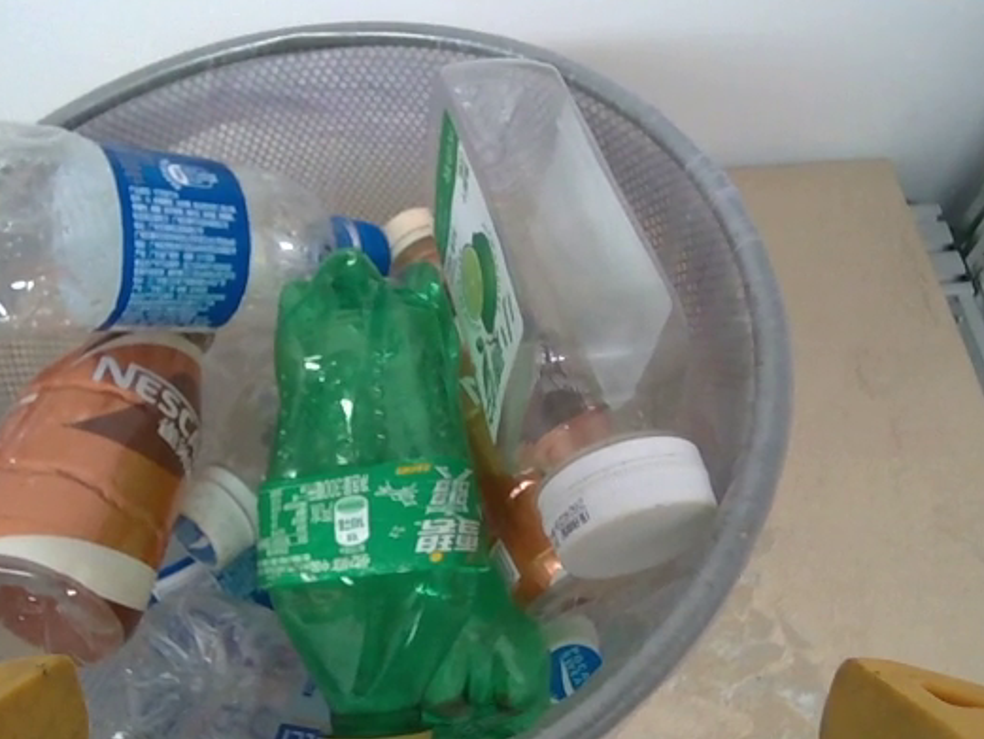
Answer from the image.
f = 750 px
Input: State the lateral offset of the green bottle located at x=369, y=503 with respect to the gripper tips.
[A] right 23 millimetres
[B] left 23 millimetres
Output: [B] left 23 millimetres
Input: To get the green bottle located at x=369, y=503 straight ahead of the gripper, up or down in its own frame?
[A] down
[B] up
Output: [A] down
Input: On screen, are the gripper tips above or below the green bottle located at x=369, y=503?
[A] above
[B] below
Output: [B] below
